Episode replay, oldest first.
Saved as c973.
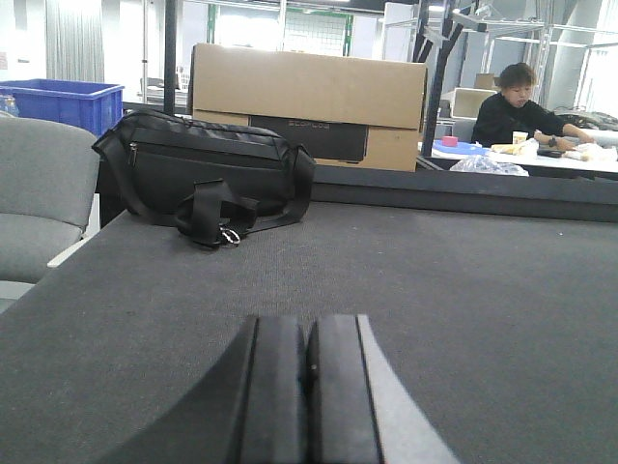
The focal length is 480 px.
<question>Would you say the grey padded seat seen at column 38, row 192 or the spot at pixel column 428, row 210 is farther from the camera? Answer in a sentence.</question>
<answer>The grey padded seat seen at column 38, row 192 is further.</answer>
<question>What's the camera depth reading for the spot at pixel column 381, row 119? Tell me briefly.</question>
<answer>Close to 93.5 cm.</answer>
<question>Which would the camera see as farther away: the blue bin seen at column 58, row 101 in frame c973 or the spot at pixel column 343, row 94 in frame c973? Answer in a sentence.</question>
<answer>The blue bin seen at column 58, row 101 in frame c973 sits farther back.</answer>
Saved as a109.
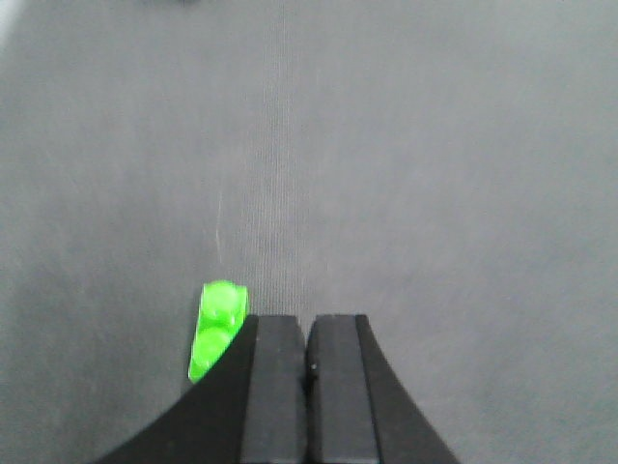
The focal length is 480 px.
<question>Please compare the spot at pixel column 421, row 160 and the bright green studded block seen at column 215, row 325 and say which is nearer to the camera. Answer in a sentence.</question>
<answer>The bright green studded block seen at column 215, row 325 sits closer.</answer>
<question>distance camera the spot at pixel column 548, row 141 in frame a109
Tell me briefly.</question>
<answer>Roughly 47.3 cm.</answer>
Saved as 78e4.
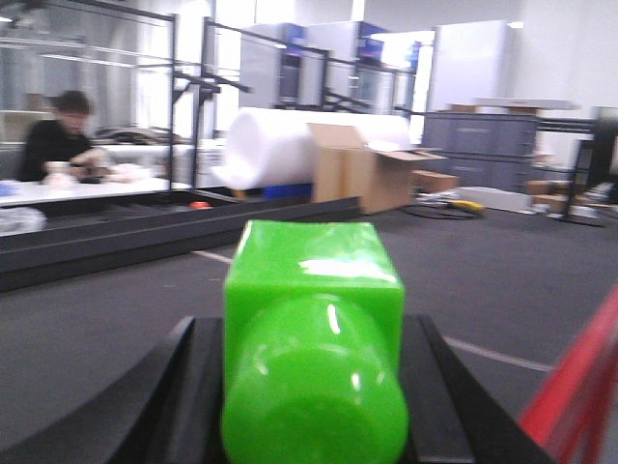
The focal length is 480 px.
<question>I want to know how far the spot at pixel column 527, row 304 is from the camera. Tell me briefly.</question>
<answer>101.9 cm from the camera.</answer>
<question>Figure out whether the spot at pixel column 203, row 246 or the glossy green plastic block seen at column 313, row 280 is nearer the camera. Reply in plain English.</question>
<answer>Going with the glossy green plastic block seen at column 313, row 280.</answer>
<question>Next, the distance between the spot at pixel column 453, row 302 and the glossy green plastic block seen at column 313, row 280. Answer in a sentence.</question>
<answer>My estimate is 98.3 cm.</answer>
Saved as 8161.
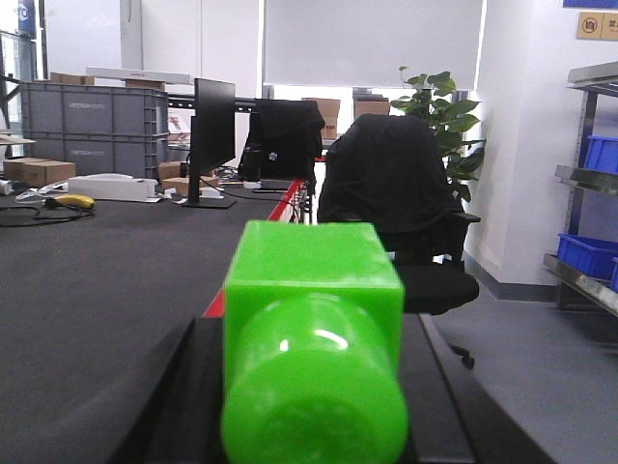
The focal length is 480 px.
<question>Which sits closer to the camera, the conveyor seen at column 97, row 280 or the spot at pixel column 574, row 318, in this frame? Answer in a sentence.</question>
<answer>The conveyor seen at column 97, row 280 is the nearer one.</answer>
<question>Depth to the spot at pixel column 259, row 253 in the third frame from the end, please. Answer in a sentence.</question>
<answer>That's 39.3 cm.</answer>
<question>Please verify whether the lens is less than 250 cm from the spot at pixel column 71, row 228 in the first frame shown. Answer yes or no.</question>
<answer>yes</answer>
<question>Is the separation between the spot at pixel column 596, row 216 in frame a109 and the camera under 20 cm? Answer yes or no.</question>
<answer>no</answer>
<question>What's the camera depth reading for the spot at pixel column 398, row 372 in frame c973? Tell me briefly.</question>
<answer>Maybe 41.4 cm.</answer>
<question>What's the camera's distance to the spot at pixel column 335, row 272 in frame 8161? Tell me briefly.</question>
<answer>About 8.8 cm.</answer>
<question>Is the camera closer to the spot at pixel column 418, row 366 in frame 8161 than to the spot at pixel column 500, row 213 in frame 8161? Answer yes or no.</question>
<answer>yes</answer>
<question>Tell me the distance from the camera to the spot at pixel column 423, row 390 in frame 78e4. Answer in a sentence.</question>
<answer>I'd say 8.9 cm.</answer>
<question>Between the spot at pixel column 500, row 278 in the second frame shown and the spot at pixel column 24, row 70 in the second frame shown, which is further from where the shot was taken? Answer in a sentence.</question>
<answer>The spot at pixel column 24, row 70 in the second frame shown is the more distant one.</answer>
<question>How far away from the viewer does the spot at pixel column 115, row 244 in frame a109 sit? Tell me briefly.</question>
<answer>Depth: 38.8 cm.</answer>
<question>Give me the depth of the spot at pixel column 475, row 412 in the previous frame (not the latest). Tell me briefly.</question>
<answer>8.0 cm.</answer>
